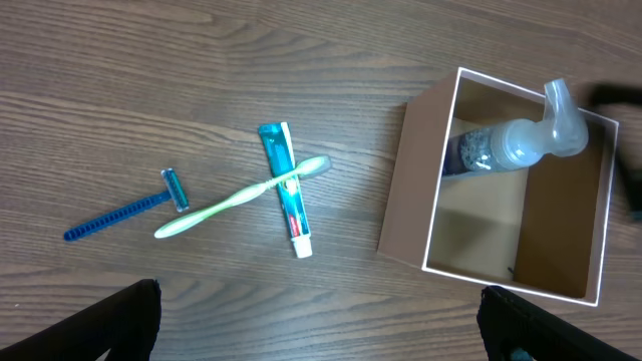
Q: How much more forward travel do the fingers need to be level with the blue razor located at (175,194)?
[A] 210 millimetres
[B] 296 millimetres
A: A
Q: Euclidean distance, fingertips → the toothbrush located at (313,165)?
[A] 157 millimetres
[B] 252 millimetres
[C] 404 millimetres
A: B
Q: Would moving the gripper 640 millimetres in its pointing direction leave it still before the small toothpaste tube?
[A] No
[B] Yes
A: A
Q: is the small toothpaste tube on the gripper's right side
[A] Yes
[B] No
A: B
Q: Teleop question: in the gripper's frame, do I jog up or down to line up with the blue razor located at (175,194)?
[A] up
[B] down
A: B
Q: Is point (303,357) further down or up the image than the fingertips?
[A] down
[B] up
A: A
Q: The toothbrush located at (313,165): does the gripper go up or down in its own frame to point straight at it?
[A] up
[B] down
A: B
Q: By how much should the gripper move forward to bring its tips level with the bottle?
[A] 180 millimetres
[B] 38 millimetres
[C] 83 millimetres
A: A
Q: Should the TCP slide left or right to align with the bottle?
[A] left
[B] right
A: B
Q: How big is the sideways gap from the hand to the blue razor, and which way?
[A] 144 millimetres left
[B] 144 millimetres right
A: A
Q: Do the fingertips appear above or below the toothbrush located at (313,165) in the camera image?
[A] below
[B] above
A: A
